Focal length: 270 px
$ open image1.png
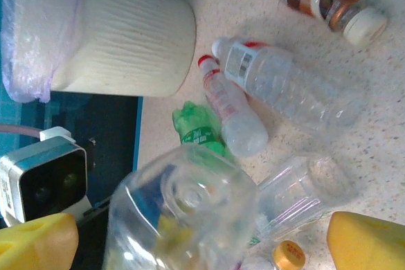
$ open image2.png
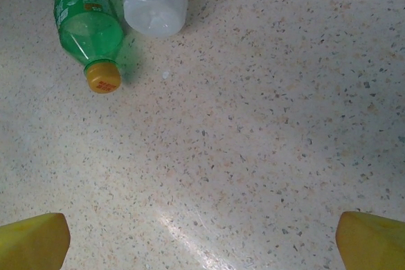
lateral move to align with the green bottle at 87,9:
left: 10.5 cm
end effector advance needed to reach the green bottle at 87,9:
20.4 cm
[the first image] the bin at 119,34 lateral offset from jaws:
left: 13.3 cm
